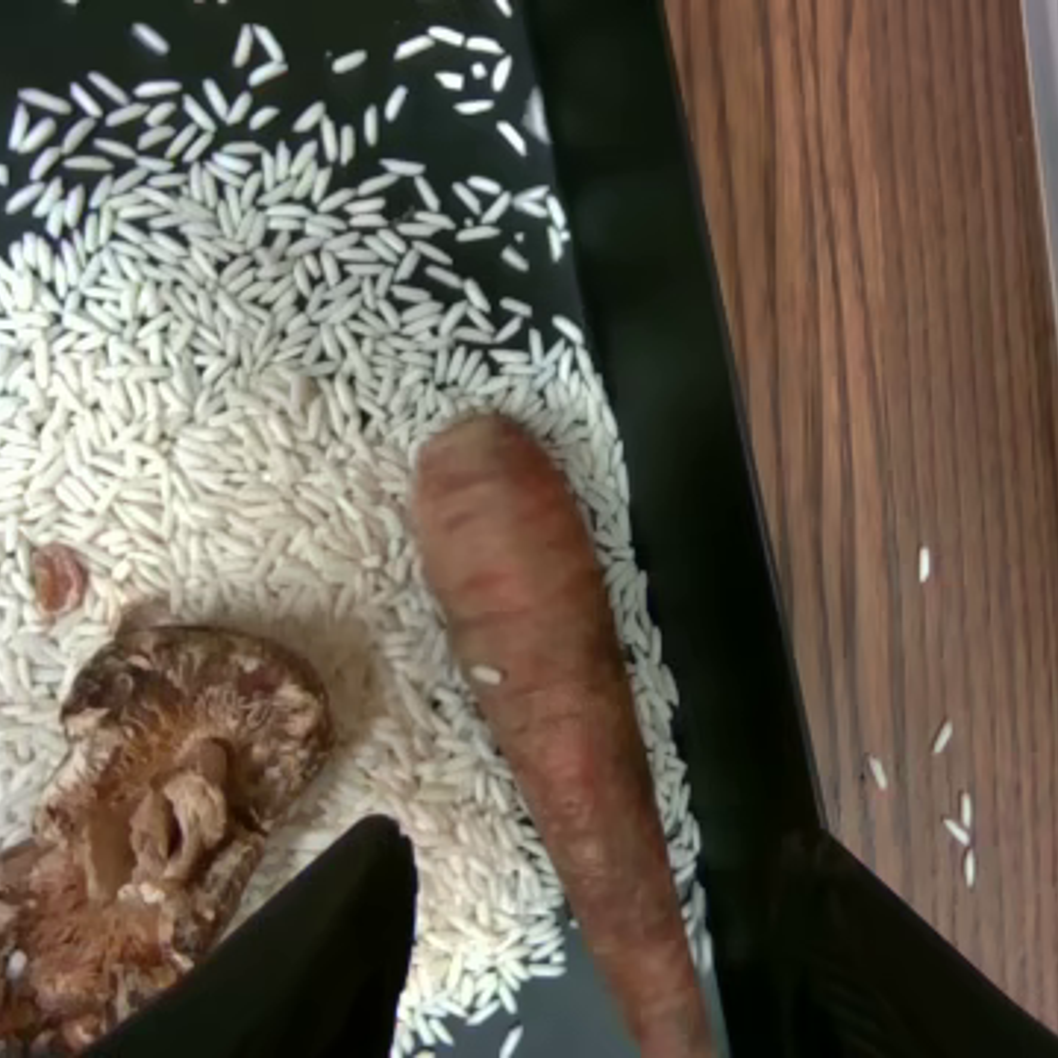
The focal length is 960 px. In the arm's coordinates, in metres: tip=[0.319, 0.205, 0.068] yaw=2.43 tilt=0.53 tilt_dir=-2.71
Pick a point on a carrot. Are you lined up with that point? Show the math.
Carrot: at (512, 568)
Where the gripper would land: (502, 748)
Offset right in the picture ~ 0.001 m
Offset up in the picture ~ 0.029 m
Picture right, in the arm's axes = (cos(yaw), sin(yaw)) = (cos(2.43), sin(2.43)) = (-0.757, 0.653)
Picture up, in the arm's axes = (-sin(yaw), cos(yaw)) = (-0.653, -0.757)
Move = offset right * picture right + offset up * picture up = 0.001 * (-0.757, 0.653) + 0.029 * (-0.653, -0.757) = (-0.020, -0.021) m
New position = tip + move = (0.319, 0.205) + (-0.020, -0.021) = (0.299, 0.184) m
Distance to move = sqrt((-0.020)**2 + (-0.021)**2) = 0.029 m
Lined up (within 0.02 m)? 0.029 >= 0.02, so no
